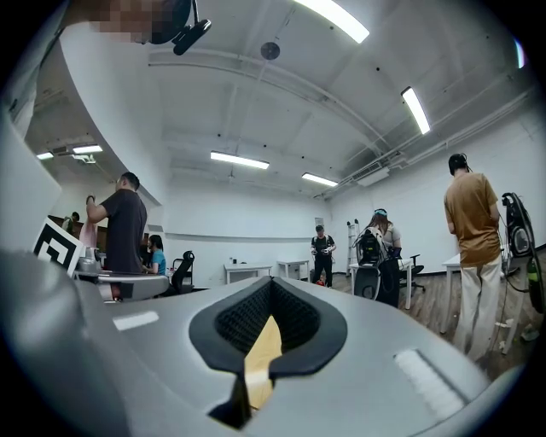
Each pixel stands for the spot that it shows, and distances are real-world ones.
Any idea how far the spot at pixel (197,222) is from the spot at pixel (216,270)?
Around 2.98 meters, point to point.

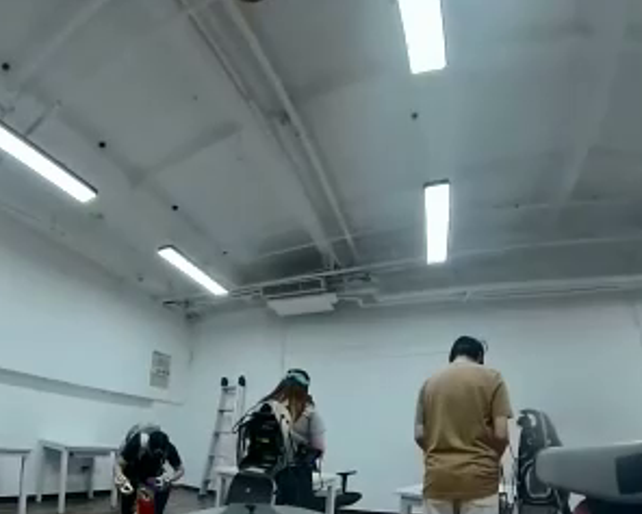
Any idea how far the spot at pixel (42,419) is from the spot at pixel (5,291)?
Around 2.92 meters, point to point.

